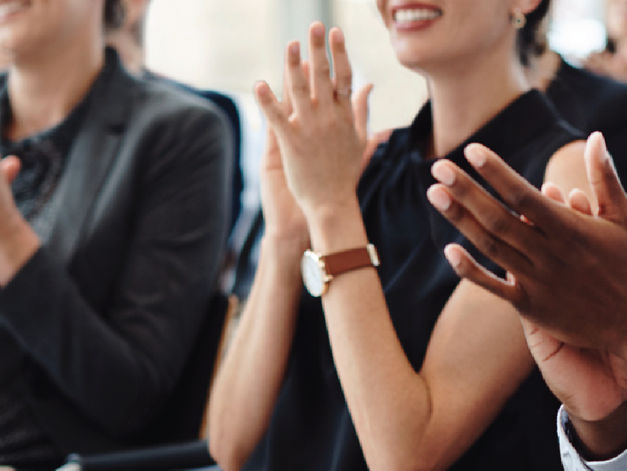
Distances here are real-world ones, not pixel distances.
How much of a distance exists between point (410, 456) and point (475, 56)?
0.55 metres

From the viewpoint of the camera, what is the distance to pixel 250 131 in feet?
24.2

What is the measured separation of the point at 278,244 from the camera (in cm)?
199

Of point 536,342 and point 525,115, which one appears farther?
point 525,115

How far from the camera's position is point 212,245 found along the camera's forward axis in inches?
95.6

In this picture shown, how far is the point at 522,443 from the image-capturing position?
1826 millimetres

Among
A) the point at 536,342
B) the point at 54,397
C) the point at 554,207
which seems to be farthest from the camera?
the point at 54,397

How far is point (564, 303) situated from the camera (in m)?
1.19

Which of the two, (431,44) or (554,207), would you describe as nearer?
(554,207)

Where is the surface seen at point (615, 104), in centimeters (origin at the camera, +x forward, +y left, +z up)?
(281, -57, 25)

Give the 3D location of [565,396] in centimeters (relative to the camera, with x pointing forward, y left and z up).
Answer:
(144, -24, -15)

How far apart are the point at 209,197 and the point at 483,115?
0.59 metres

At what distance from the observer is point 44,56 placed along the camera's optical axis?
2519 mm

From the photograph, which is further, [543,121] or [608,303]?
[543,121]

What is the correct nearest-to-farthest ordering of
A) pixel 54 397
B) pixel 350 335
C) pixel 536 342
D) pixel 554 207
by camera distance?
pixel 554 207 → pixel 536 342 → pixel 350 335 → pixel 54 397

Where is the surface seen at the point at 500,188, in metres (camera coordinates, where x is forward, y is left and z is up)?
(1.15, -0.14, 0.04)

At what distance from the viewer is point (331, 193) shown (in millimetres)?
1828

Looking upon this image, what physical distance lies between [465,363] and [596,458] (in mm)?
307

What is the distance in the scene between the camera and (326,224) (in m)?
1.82

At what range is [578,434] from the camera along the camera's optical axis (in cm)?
148

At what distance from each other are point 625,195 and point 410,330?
66cm

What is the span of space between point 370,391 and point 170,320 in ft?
2.16

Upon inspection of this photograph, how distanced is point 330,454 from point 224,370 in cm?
23
